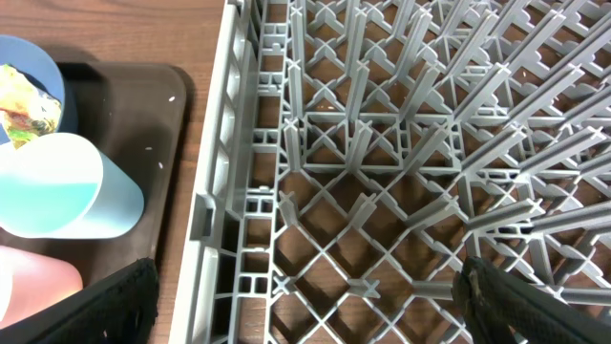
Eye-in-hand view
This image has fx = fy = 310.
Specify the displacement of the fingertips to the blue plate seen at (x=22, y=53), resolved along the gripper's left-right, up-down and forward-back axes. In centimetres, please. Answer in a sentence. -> Using the gripper's own axes, the move from the fingertips to the blue plate is 28.7 centimeters to the left, 4.9 centimeters up and 26.0 centimeters forward.
